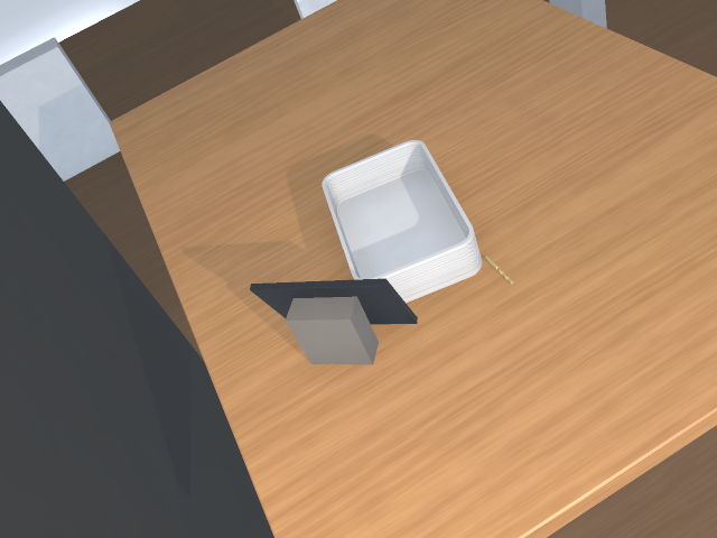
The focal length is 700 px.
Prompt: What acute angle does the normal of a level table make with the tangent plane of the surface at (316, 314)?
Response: around 88°

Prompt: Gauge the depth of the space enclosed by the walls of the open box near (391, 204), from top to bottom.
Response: around 2.0 inches

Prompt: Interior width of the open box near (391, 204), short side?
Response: around 5.6 inches

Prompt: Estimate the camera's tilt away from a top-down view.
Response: around 47°

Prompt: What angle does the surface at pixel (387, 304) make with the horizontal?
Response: around 72°

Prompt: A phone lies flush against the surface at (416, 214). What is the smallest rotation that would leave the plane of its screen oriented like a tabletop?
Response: around 0°

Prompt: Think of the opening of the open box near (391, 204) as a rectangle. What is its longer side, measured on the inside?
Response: around 8.9 inches

